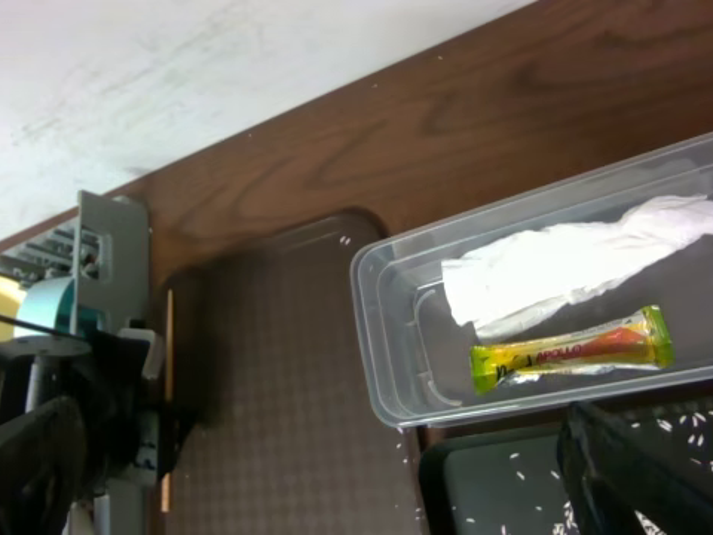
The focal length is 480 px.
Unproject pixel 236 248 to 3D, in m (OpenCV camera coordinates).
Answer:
(-0.138, -0.021, 0.543)

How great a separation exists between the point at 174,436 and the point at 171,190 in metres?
0.323

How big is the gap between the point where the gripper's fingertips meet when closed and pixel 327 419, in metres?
0.366

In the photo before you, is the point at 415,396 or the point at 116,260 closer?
the point at 415,396

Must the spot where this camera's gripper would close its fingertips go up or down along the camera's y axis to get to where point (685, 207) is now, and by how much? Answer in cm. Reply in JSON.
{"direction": "up", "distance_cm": 7.6}

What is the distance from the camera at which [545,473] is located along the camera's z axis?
369 millimetres

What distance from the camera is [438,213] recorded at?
0.461 meters

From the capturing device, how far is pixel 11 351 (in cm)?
30.0

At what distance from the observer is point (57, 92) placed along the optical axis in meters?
0.482

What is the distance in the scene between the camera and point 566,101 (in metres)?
0.443

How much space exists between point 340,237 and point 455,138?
146mm

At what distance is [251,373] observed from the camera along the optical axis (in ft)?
1.604

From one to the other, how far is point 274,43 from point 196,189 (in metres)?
0.210

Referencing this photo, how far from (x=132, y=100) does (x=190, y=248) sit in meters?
0.179

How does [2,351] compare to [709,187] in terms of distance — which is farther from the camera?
[709,187]

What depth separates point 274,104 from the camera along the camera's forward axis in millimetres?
557

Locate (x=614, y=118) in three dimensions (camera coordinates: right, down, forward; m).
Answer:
(0.216, -0.126, 0.424)

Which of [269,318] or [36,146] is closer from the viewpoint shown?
[269,318]

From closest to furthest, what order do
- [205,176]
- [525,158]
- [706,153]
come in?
[706,153], [525,158], [205,176]

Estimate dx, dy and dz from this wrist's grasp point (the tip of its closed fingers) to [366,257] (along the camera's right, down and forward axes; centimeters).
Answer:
(1.5, -4.2, 27.2)

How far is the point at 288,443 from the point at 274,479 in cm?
3.6

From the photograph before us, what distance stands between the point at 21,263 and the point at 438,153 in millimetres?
604

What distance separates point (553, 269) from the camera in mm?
378

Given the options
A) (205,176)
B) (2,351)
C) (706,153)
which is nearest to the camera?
(2,351)

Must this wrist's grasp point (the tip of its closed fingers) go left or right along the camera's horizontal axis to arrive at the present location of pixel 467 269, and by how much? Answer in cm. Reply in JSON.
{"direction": "right", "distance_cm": 9.4}

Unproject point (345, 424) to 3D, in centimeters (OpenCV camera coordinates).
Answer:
(-1.1, 14.2, 43.7)

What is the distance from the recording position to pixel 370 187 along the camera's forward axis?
0.497 meters
